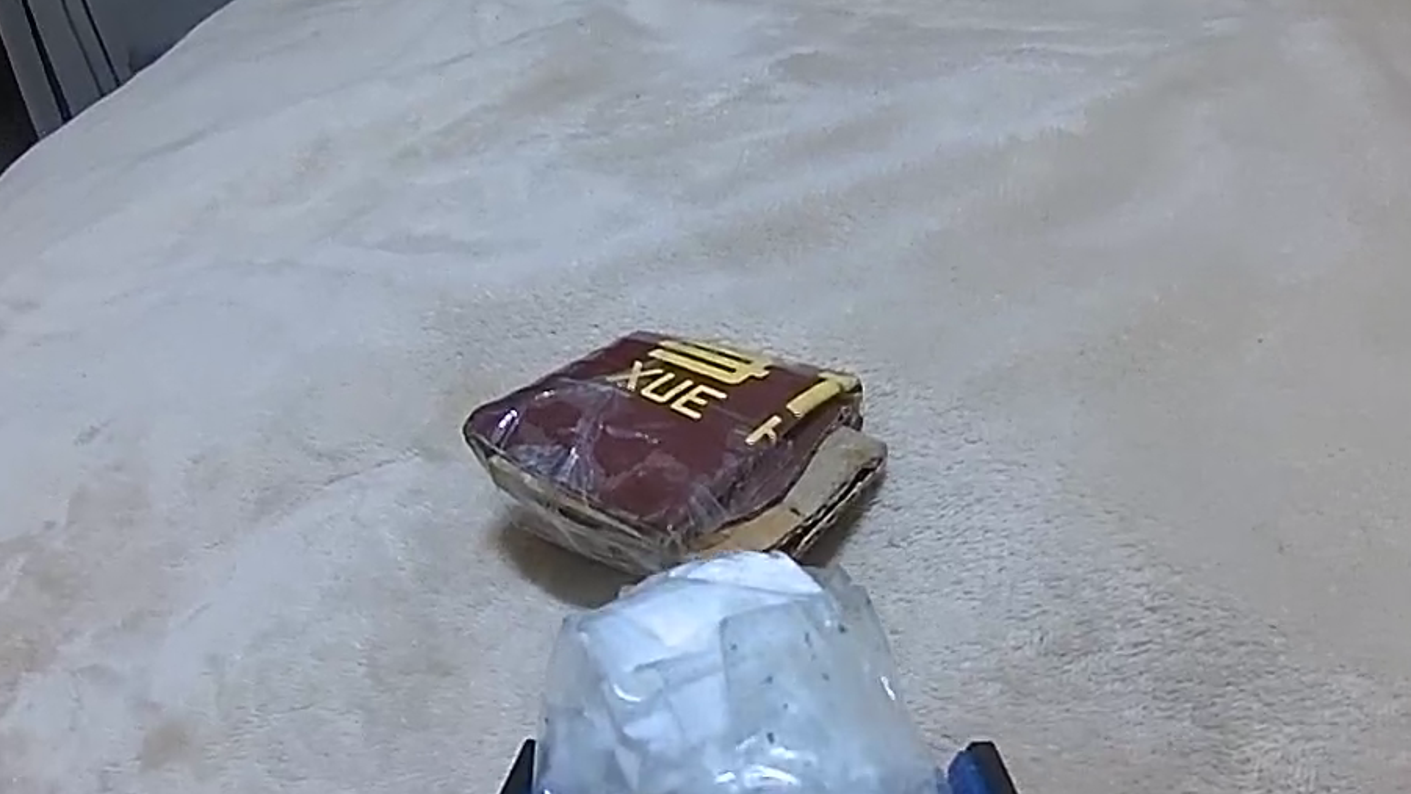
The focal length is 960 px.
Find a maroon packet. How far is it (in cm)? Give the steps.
Pixel: (653, 454)
Endpoints: (488, 470), (860, 426)
Span in pixels = √((860 - 488)² + (470 - 426)²) = 375 px
Real span ≈ 6.6 cm
Depth = focal length × real span / span in pixels = 960 × 6.6 / 375 = 16.9 cm
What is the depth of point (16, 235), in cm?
35.8
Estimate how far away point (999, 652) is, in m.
0.149
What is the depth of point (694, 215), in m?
0.240
